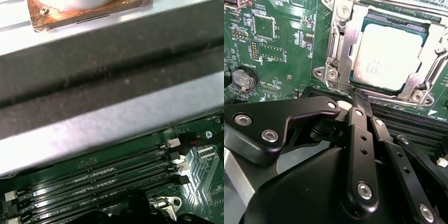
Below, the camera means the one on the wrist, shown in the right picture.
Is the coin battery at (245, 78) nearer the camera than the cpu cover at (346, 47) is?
No.
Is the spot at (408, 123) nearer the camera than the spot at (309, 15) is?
No.
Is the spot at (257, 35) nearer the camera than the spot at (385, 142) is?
No.
